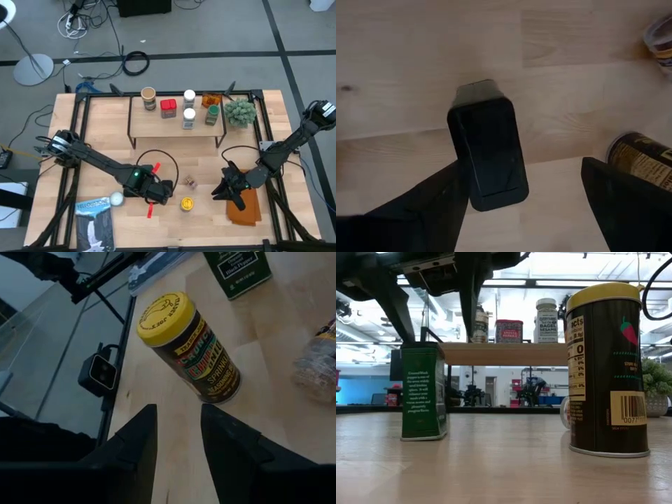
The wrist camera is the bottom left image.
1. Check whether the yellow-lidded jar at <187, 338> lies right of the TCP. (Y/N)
Y
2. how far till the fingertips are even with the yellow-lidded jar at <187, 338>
8.3 cm
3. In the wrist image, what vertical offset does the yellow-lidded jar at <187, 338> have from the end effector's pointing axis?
up: 1.7 cm
